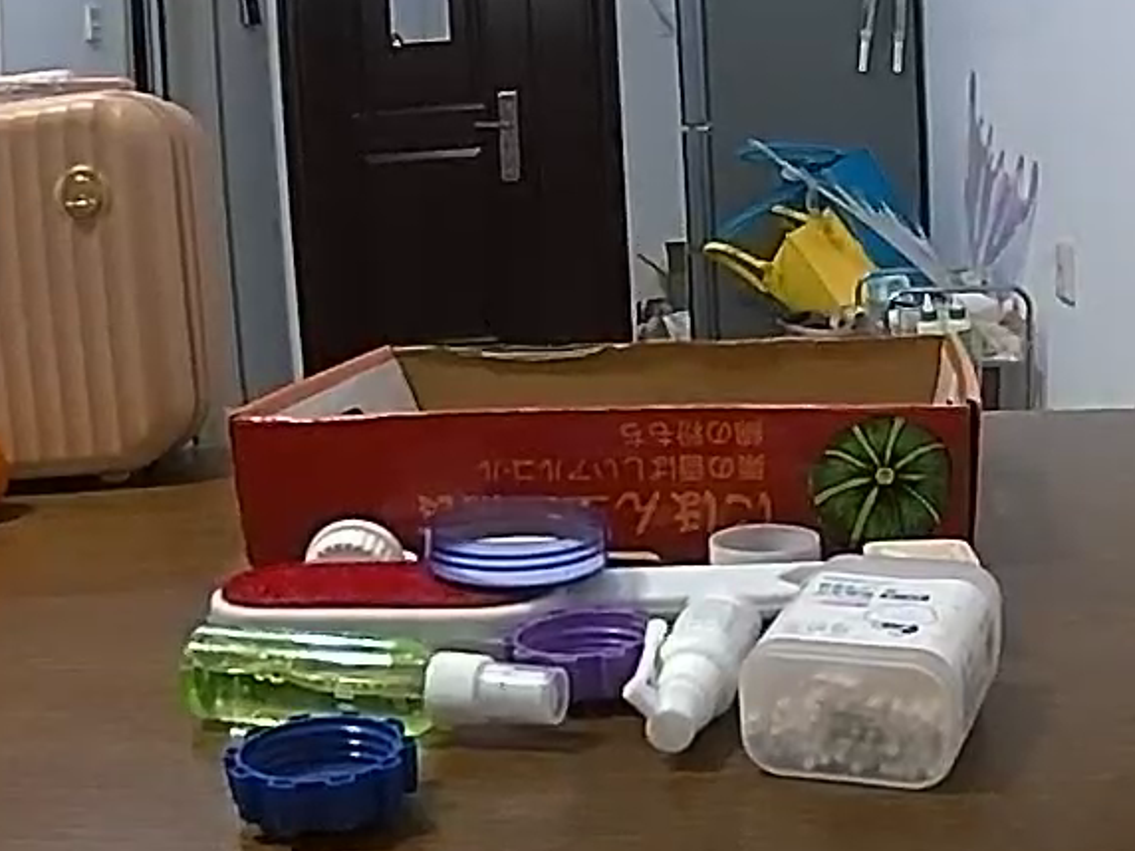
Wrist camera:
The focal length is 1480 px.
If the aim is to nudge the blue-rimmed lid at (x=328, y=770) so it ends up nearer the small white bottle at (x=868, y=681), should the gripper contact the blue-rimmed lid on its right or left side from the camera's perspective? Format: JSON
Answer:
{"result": "left"}
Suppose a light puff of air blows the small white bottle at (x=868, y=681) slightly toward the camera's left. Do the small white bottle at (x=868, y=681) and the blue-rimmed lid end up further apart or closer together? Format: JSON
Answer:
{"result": "closer together"}
